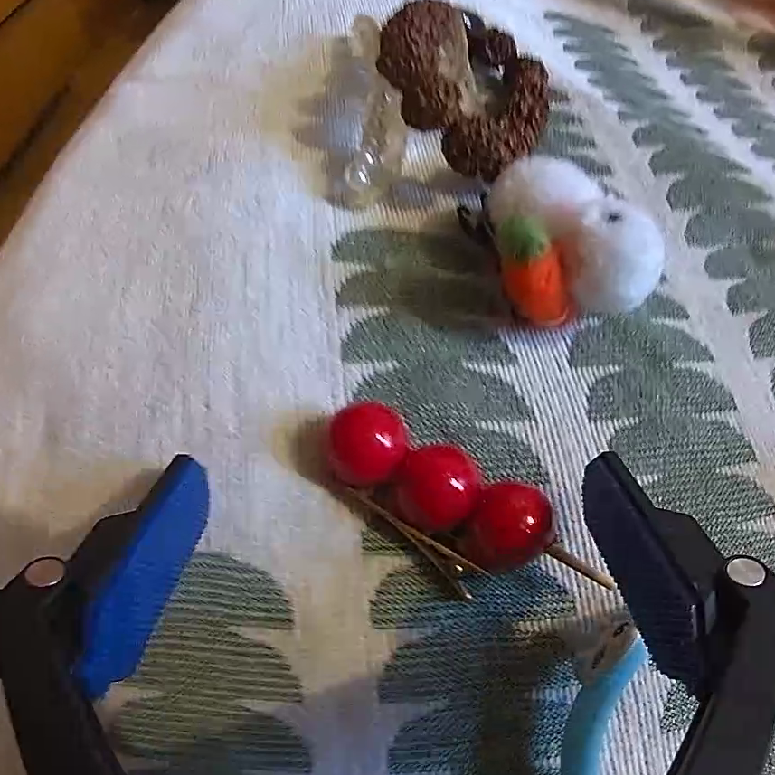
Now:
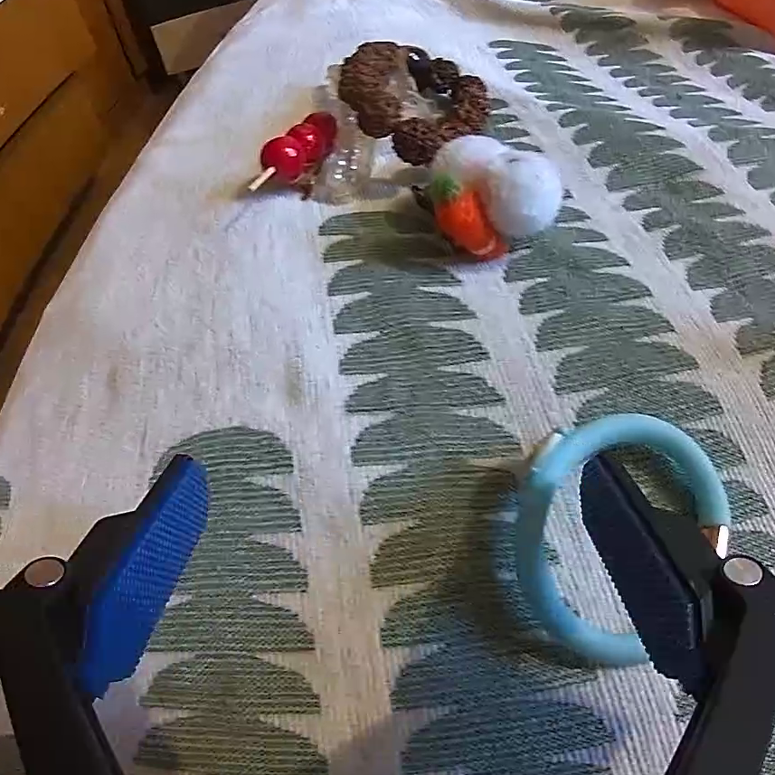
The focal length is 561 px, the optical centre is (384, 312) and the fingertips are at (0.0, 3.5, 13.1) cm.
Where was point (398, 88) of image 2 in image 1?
[453, 67]
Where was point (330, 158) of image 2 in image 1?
[352, 145]
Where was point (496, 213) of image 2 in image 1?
[582, 285]
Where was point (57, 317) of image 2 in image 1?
out of view
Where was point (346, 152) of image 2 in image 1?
[375, 141]
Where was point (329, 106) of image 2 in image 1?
[353, 67]
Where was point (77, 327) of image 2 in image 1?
[10, 340]
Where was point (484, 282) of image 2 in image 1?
[544, 363]
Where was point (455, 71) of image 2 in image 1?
[511, 48]
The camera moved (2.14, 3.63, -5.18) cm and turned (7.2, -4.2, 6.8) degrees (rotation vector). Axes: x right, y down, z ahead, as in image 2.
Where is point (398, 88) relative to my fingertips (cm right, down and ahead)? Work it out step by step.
In image 1: (453, 67)
Lens distortion: noticeable, but triangulation still works here
Corrected for the turn = (453, 67) rotated by (-7.2, 4.2, -6.8) degrees = (466, 136)
Parallax in x = 466 - 398 = 68 px
Pixels from centre = 466 - 384 = 82 px
Depth = (focal length × move right - pixels from centre × move ahead) / parallax = (561 × 2.14 - 82 × (-5.18)) / 68 = (1200.54 - (-424.76)) / 68 = 1625.3 / 68 = 23.9 cm
Right of the camera ≈ 0.6 cm
Down from the camera ≈ -10.1 cm
Offset = (right, down, depth) - fingertips = (0.6, -10.1, 23.9) - (0.0, 3.5, 13.1) = (0.6, -13.6, 10.8) cm
Would closing now pinch that exact spot? no
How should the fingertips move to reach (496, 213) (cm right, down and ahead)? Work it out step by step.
In image 1: (582, 285)
Lens distortion: small
Corrected for the turn = (582, 285) rotated by (-7.2, 4.2, -6.8) degrees = (629, 329)
Parallax in x = 629 - 496 = 133 px
Pixels from centre = 629 - 384 = 245 px
Depth = (focal length × move right - pixels from centre × move ahead) / parallax = (561 × 2.14 - 245 × (-5.18)) / 133 = (1200.54 - (-1269.1)) / 133 = 2469.64 / 133 = 18.6 cm
Right of the camera = (x - centre x) × depth / focal length = (496 - 384) × 18.6 / 561 = 3.7 cm
Down from the camera = (y - centre y) × depth / focal length = (213 - 312) × 18.6 / 561 = -3.3 cm
Offset = (right, down, depth) - fingertips = (3.7, -3.3, 18.6) - (0.0, 3.5, 13.1) = (3.7, -6.8, 5.5) cm
Would closing now pinch that exact spot? no
